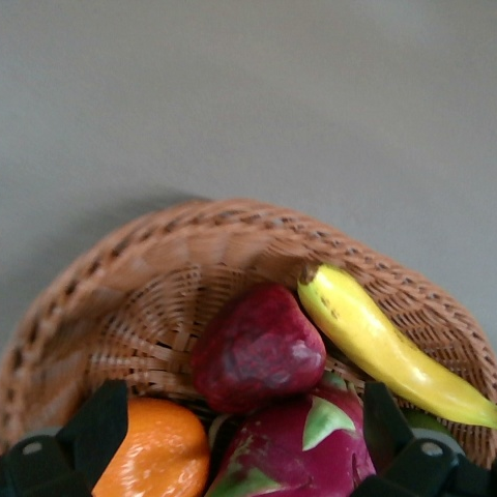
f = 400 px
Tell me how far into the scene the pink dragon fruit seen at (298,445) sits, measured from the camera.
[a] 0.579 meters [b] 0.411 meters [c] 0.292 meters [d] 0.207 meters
d
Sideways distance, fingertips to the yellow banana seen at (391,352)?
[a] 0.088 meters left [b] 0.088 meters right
b
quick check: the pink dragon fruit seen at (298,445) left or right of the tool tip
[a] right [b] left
a
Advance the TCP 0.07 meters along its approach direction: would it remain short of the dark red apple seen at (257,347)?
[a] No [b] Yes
a
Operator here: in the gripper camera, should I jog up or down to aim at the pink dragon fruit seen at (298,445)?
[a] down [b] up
a
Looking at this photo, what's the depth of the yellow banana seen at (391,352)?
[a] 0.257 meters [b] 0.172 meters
a
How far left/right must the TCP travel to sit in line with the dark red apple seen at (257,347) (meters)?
0.003 meters right.
